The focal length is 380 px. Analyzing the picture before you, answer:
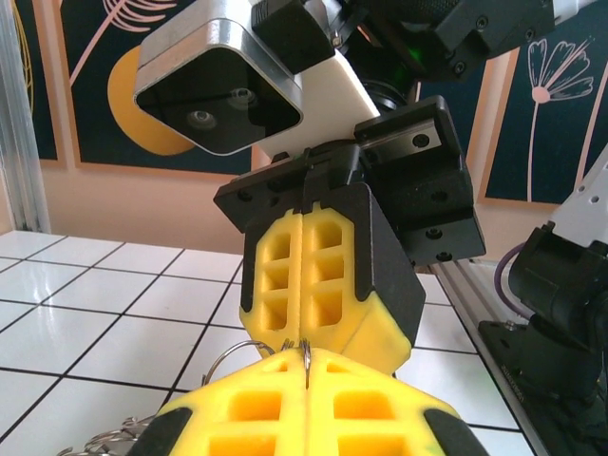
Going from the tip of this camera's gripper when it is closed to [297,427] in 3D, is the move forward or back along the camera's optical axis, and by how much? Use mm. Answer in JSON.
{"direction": "back", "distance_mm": 34}

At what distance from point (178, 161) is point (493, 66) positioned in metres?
0.525

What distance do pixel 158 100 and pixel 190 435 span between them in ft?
0.313

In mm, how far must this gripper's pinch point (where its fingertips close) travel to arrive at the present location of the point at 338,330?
17

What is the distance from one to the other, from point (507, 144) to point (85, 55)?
694mm

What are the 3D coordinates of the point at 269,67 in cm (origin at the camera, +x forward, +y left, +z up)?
(10.9, 1.0, 4.7)

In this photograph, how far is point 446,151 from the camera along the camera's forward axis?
0.139 m

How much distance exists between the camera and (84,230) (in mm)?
705

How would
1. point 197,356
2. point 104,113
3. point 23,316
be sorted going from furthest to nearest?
point 104,113 > point 23,316 > point 197,356

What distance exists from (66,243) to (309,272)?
0.604 m

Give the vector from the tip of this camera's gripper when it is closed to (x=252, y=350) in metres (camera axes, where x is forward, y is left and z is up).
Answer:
(0.291, 0.053, -0.089)

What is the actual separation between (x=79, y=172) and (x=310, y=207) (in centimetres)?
67.9

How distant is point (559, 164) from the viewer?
1.952ft

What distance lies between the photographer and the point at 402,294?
0.123 m

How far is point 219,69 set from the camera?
0.105m

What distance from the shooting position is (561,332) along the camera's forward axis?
0.321m

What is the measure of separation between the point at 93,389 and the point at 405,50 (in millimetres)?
351

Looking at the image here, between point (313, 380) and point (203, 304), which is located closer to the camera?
point (313, 380)

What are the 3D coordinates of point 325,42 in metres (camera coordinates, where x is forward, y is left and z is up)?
(0.108, -0.007, 0.054)

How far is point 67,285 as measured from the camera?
0.476 m

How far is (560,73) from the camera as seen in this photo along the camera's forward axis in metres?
0.554

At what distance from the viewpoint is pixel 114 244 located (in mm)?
602

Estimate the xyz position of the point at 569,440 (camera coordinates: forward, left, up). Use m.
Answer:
(0.298, -0.214, -0.168)

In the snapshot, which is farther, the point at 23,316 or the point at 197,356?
the point at 23,316

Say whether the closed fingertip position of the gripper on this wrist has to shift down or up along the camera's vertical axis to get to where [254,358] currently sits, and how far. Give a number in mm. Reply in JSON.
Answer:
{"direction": "down", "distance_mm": 94}

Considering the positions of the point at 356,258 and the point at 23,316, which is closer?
the point at 356,258

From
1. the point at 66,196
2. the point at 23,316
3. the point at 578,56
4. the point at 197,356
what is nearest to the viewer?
the point at 197,356
